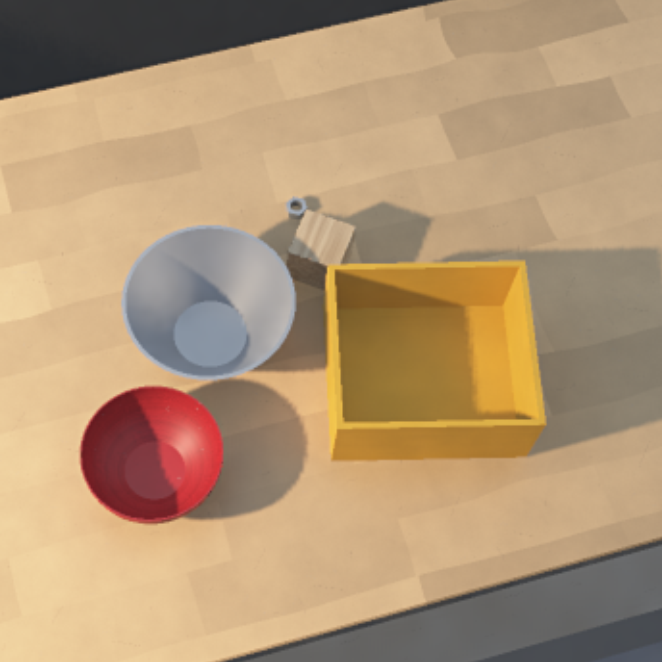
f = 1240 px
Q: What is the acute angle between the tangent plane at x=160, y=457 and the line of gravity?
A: roughly 90°
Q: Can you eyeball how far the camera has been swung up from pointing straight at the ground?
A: roughly 26°
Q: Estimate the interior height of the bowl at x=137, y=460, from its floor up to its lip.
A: roughly 48 millimeters
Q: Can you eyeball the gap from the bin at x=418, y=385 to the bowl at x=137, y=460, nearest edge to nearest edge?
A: roughly 98 millimeters
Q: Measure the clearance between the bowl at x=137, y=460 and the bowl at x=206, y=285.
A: roughly 14 millimeters
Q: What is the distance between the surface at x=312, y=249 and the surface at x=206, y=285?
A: roughly 108 millimeters
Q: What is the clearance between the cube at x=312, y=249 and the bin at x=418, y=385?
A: roughly 12 millimeters
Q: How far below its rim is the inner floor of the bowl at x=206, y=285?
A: roughly 69 millimeters
